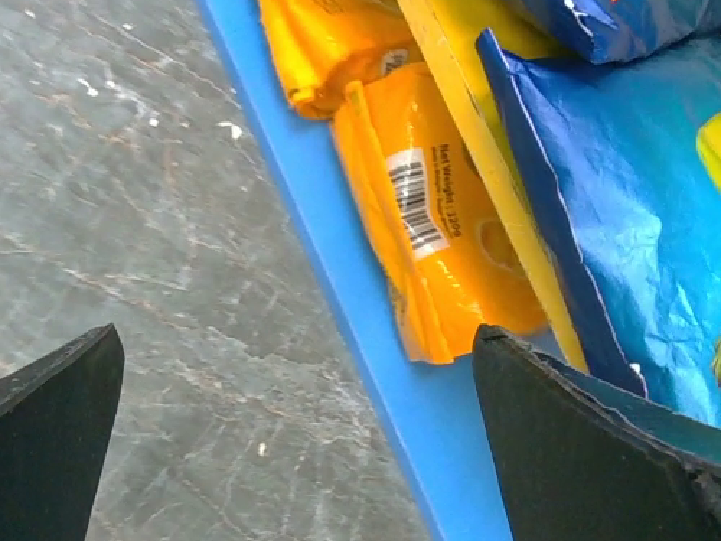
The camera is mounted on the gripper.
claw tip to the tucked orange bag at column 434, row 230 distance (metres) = 0.138
